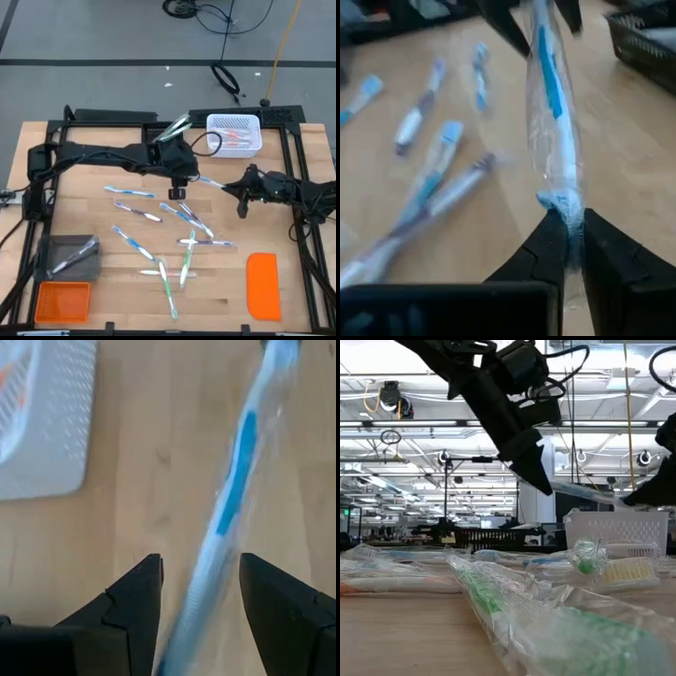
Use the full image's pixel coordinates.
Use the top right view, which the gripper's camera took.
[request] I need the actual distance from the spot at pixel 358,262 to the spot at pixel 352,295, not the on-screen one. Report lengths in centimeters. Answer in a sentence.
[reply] As the crow flies, the spot at pixel 358,262 to the spot at pixel 352,295 is 17.1 cm.
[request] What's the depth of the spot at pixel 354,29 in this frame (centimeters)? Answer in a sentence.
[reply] Measured from the camera, the spot at pixel 354,29 is 58.3 cm away.
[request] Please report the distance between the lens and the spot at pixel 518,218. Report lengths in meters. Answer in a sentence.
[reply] From the viewpoint of this photo, the spot at pixel 518,218 is 0.221 m away.
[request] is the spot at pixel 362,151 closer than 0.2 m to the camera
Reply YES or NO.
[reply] NO
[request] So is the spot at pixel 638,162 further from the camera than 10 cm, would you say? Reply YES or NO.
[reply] YES
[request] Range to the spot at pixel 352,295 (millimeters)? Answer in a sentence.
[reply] Looking through the camera, the spot at pixel 352,295 is about 37 mm away.
